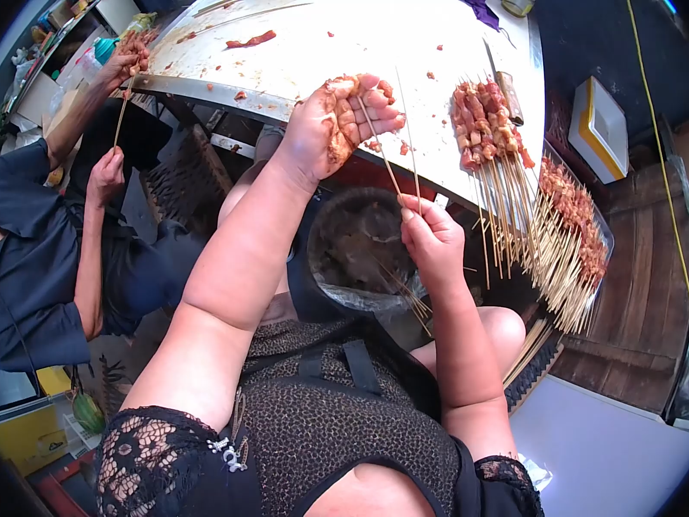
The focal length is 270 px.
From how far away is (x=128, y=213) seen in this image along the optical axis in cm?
78.5

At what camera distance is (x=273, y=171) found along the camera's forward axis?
0.820ft

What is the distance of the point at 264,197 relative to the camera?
25.3 centimetres

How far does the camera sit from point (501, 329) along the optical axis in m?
0.364

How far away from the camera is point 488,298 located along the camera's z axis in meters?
0.882

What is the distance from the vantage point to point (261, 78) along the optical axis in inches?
13.00

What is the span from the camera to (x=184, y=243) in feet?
1.161

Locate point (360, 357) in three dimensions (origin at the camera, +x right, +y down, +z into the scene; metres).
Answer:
(0.022, 0.143, 0.363)

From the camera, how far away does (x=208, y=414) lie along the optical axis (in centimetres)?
15.9

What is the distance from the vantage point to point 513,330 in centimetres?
36.0

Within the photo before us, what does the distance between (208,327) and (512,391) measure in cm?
74.6

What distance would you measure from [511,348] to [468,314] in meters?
0.147

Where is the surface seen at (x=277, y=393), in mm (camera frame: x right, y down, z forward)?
(-64, 130, 225)

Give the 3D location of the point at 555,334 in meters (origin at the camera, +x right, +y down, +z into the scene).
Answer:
(0.632, 0.235, 0.585)
